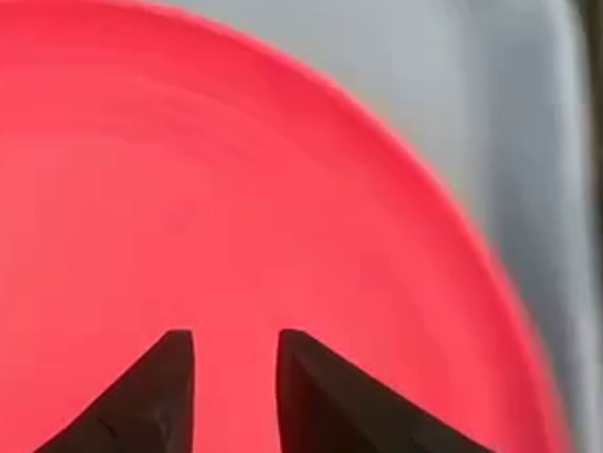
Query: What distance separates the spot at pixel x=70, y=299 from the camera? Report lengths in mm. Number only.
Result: 170
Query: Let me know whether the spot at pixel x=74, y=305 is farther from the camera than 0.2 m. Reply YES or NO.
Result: NO.
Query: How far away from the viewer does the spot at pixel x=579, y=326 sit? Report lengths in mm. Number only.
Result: 218
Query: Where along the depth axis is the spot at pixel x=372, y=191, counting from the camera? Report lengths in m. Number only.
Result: 0.189
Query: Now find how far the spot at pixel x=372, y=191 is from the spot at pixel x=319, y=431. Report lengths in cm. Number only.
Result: 11.3
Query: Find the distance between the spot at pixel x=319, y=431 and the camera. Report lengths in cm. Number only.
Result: 8.2
